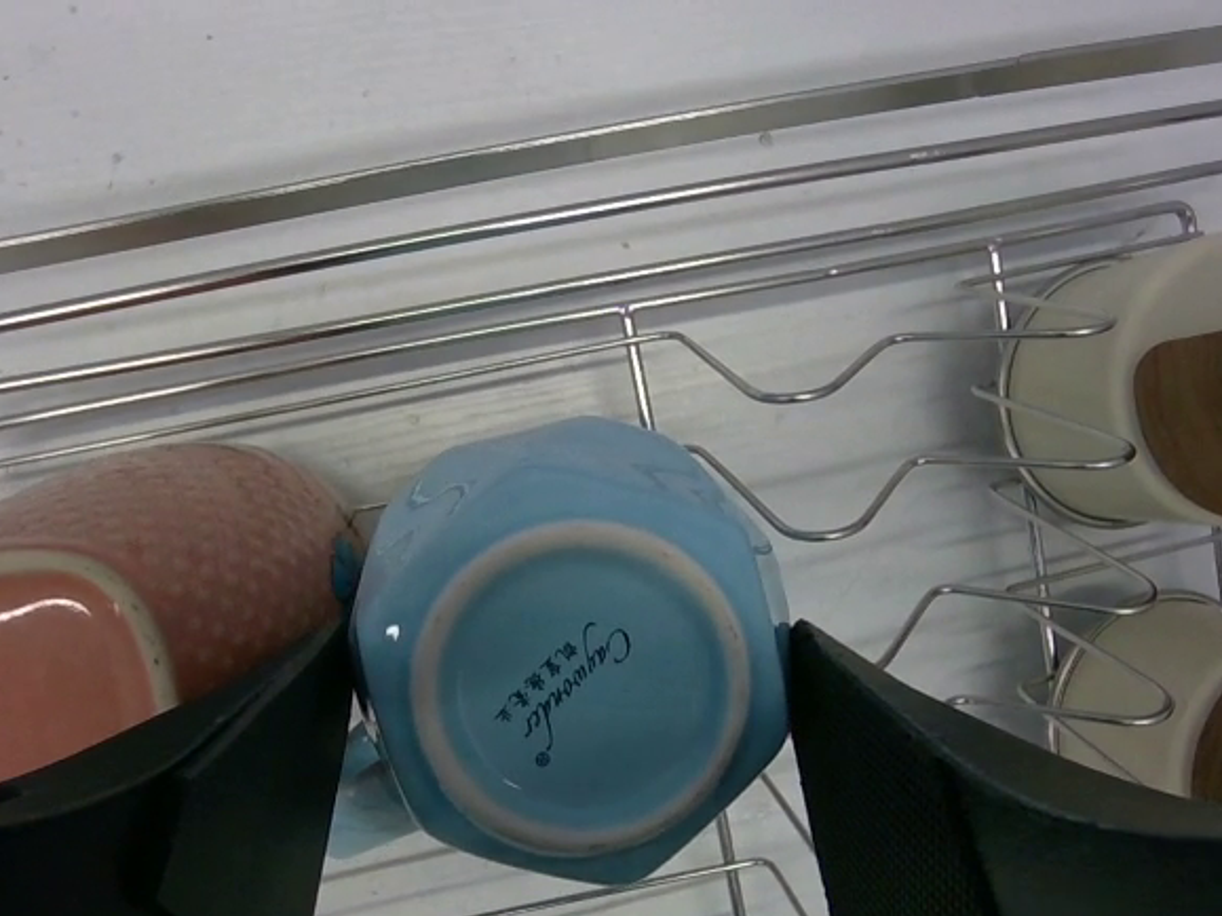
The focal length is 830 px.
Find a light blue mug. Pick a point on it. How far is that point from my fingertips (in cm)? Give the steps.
Where the fingertips would meet: pixel (564, 619), depth ≈ 14.9 cm
Light blue mug: pixel (570, 621), depth ≈ 11.5 cm
Forward = object depth − fingertip depth = 11.5 − 14.9 = -3.4 cm
Right of the fingertips ≈ 0.1 cm
Down from the fingertips ≈ -0.4 cm
Total distance = √(forward² + right² + down²) = √((-3.4)² + 0.1² + (-0.4)²) = 3.4 cm
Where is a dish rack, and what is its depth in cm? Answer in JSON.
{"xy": [1012, 247], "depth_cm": 26.0}
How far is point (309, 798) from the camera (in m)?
0.11
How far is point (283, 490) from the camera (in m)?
0.17
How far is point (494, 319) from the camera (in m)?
0.24
